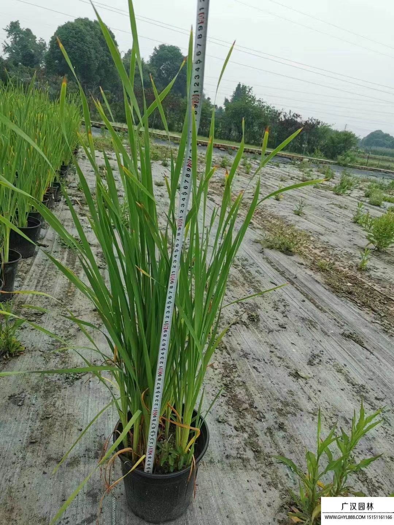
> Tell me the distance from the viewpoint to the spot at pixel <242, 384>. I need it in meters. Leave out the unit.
1.71
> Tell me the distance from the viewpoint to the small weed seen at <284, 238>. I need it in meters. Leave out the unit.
2.95
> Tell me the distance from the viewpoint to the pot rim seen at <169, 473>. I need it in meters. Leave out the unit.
1.22
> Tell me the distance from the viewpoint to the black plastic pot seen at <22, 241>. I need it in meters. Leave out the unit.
2.24
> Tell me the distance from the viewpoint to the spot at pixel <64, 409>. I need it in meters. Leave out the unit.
1.52
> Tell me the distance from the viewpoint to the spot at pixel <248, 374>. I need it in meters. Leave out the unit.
1.76
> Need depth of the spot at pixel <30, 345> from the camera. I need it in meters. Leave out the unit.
1.72
